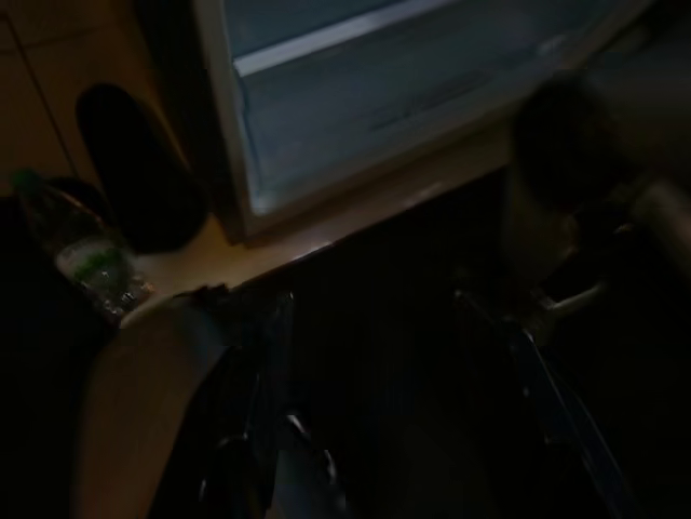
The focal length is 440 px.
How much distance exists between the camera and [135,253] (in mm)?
506

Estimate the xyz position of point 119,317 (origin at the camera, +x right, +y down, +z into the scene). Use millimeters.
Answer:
(-248, 63, 473)

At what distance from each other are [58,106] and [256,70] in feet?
1.309

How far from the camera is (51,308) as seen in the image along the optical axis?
18.61 inches

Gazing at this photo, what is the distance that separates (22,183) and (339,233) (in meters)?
0.364

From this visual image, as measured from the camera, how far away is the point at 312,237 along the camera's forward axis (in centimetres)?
55.1

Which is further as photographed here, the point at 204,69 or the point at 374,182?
the point at 374,182

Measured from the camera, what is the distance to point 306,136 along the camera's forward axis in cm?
39.8

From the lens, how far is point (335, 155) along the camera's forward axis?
17.99 inches

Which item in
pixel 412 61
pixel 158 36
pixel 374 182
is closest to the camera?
pixel 158 36

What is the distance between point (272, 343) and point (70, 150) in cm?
56.2

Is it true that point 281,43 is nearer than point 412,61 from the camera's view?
Yes

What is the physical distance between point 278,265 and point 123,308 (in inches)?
6.92

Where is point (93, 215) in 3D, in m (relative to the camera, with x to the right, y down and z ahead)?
(-0.293, -0.049, 0.501)

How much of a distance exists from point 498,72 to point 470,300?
1.486 feet

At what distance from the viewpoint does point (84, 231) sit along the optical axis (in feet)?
1.581

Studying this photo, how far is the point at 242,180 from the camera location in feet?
1.195

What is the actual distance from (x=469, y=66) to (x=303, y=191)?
0.690ft

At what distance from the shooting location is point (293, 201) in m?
0.487

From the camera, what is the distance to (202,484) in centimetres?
6.3

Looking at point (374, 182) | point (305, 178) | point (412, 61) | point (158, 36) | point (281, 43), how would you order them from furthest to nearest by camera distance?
1. point (374, 182)
2. point (305, 178)
3. point (412, 61)
4. point (281, 43)
5. point (158, 36)

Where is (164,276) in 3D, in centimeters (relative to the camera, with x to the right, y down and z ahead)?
(-21.4, 2.1, 50.8)

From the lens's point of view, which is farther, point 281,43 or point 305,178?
point 305,178
